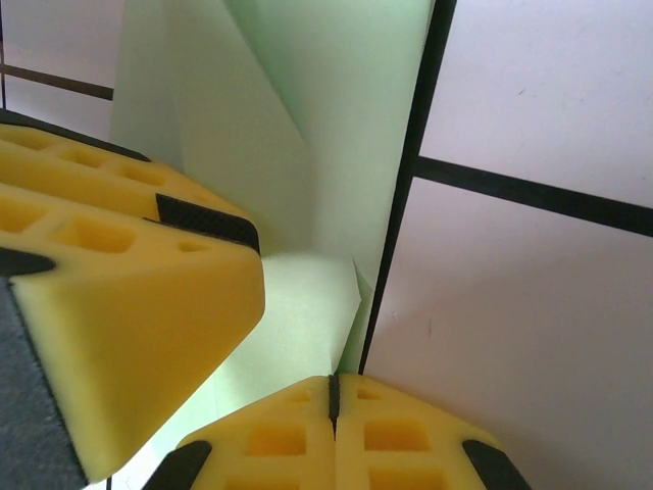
- Of the spot at x=325, y=212 and the spot at x=453, y=466, which sits deeper in the scene?
= spot at x=325, y=212
- How far away from the viewer does the spot at x=603, y=239 sit in millimeters? Digits only.
= 62
- The spot at x=441, y=45 — depth in millimeters? Digits only.
= 71
- For this image, determine the depth of the spot at x=612, y=363. Report lengths in millimeters. Digits only.
= 63
- What's the z-distance of the spot at x=156, y=338 from the camera in millimeters? Digits only.
= 60
